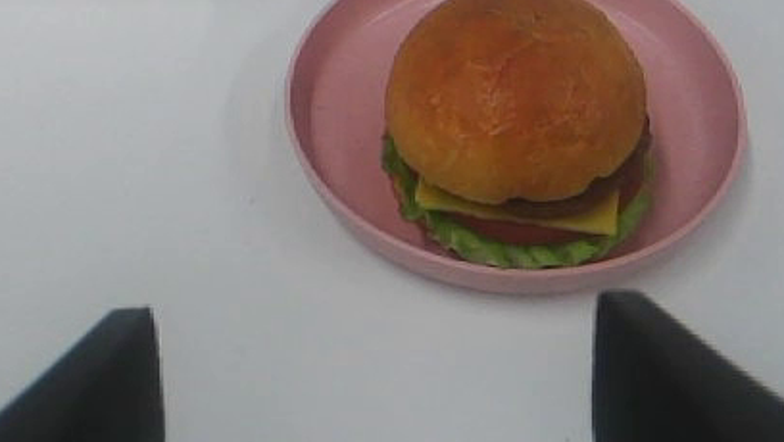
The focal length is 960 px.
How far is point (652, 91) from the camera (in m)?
0.468
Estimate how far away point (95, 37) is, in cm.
51.4
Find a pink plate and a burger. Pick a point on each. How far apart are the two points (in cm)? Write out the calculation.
Pink plate: at (344, 58), depth ≈ 48.4 cm
Burger: at (514, 154), depth ≈ 34.9 cm
Gap across the image ≈ 7.7 cm
Depth gap = 48.4 - 34.9 = 13.5 cm
Distance = √(gap across the image² + depth gap²) = √(7.7² + 13.5²) = 15.5 cm
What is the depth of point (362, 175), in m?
0.437
